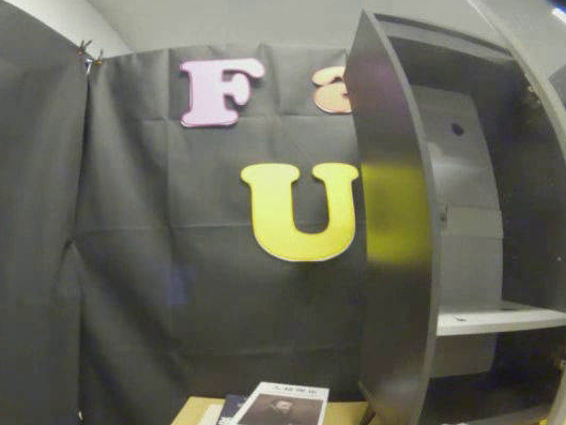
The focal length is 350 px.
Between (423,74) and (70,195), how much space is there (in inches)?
43.11

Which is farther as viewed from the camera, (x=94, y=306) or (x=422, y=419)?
(x=94, y=306)

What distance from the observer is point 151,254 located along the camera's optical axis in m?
0.966

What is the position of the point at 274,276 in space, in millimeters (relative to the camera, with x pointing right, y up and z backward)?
(-23, -213, -995)

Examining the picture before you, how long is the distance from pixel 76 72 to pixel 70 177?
51.1cm

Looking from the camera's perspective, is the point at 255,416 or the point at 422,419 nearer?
the point at 422,419

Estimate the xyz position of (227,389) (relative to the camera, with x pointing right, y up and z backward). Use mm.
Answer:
(-147, -613, -913)

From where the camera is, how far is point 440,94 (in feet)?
2.875

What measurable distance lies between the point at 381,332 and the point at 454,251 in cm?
30.9

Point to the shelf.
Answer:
[503, 320]

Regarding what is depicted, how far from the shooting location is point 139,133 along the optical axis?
3.501 ft

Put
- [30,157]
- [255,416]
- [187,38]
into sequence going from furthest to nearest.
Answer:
[187,38] > [30,157] > [255,416]

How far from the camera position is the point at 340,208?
1053 millimetres

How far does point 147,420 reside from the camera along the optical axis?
2.804 feet

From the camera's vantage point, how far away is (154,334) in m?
0.928

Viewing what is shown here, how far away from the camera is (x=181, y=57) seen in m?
1.191

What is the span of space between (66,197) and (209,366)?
0.747 meters

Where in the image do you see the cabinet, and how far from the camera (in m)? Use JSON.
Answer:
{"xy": [396, 248], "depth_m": 0.624}

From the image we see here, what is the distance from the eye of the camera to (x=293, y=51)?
4.112 feet
